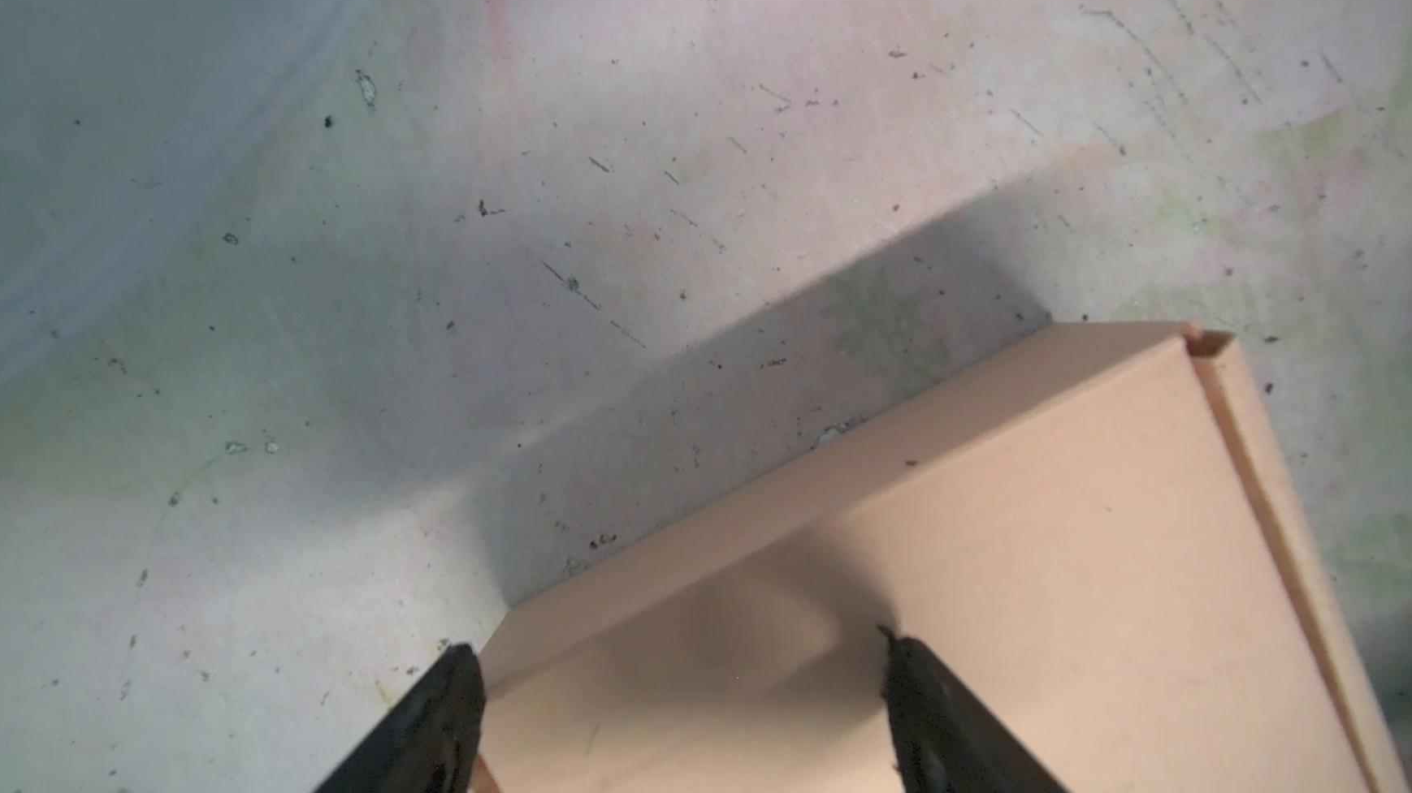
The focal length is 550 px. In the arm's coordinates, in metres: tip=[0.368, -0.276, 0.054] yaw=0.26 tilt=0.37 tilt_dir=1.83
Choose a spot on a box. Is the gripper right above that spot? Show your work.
Box: pixel (1059, 517)
Where the gripper would land: (682, 634)
Gap right in the image ≈ 0.067 m
Gap up in the image ≈ 0.022 m
Image right, in the arm's axes = (cos(yaw), sin(yaw)) = (cos(0.26), sin(0.26)) = (0.966, 0.257)
Image up, in the arm's axes = (-sin(yaw), cos(yaw)) = (-0.257, 0.966)
Move = gap right × image right + gap up × image up = 0.067 × (0.966, 0.257) + 0.022 × (-0.257, 0.966) = (0.059, 0.038) m
Goal = tip + move = (0.368, -0.276) + (0.059, 0.038) = (0.427, -0.238) m
Distance to move = √(0.059² + 0.038²) = 0.070 m
Lined up (within 0.02 m)? 0.070 ≥ 0.02, so no
